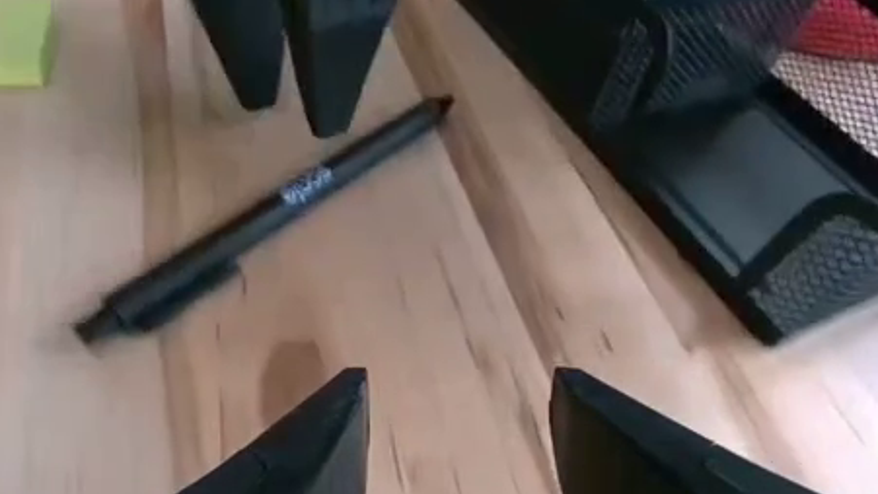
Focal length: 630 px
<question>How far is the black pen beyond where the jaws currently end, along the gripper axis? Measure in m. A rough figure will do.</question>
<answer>0.08</answer>
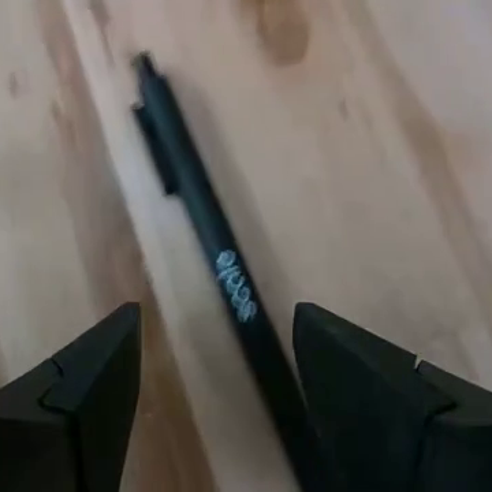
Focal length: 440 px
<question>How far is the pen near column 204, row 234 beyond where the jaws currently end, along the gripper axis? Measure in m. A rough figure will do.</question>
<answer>0.02</answer>
